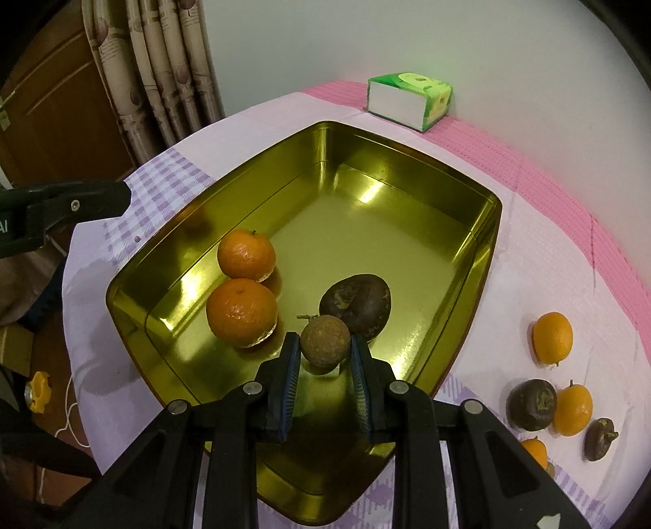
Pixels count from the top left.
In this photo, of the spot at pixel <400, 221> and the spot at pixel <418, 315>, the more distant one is the spot at pixel <400, 221>.
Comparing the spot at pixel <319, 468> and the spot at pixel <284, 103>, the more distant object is the spot at pixel <284, 103>.
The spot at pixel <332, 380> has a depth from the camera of fourteen centimetres.
